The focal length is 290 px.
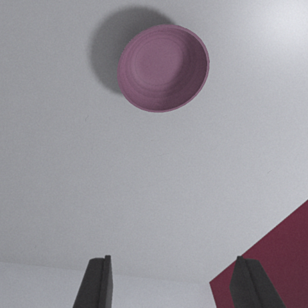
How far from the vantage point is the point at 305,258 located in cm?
244.3

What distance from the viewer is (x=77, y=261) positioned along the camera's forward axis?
0.66m

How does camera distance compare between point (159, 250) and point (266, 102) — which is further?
point (159, 250)

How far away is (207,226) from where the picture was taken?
635 millimetres

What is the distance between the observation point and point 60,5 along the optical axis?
311 millimetres

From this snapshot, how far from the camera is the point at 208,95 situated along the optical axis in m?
0.42

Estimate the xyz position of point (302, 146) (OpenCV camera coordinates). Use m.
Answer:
(0.249, -0.012, 0.514)

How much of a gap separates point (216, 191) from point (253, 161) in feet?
0.29

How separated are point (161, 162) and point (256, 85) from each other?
0.18 metres

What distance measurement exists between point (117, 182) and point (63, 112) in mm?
161

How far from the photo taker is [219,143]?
18.96 inches

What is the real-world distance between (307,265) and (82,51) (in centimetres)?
278.5

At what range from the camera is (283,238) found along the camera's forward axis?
7.152 ft

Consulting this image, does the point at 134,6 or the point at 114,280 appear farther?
the point at 114,280

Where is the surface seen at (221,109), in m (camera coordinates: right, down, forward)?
(0.098, -0.065, 0.436)

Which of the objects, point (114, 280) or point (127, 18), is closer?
point (127, 18)

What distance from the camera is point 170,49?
35.9 centimetres
